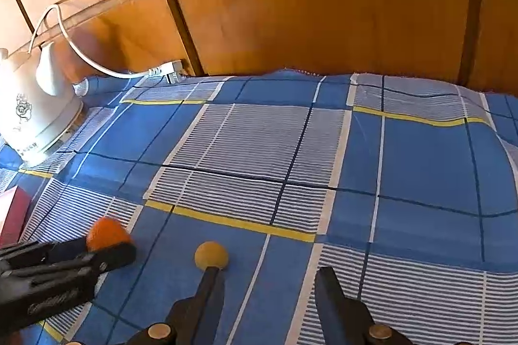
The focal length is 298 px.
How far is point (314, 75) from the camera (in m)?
0.373
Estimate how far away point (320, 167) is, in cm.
25.9
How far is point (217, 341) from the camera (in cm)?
18.3
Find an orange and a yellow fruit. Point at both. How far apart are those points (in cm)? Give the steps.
Orange: at (108, 232), depth ≈ 21.5 cm
Yellow fruit: at (211, 255), depth ≈ 20.8 cm
Offset across the image ≈ 8.9 cm
Depth offset = 21.5 - 20.8 = 0.7 cm
Straight-line distance = sqrt(offset across the image^2 + depth offset^2) = sqrt(8.9^2 + 0.7^2) = 8.9 cm
